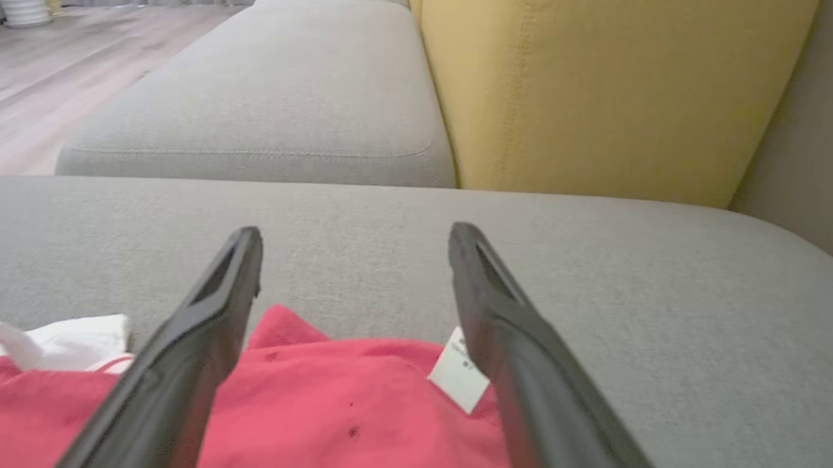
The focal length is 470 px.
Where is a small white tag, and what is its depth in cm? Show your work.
Position in the image: (455, 376)
Endpoints: (442, 351), (485, 389)
Size in the image = √((485 - 442)² + (389 - 351)²) = 57 px
Actual size ≈ 2.5 cm
Depth = focal length · actual size / size in the image = 470 · 2.5 / 57 = 20.6 cm
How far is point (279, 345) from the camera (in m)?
0.228
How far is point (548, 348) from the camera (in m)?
0.074
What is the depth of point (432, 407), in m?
0.183
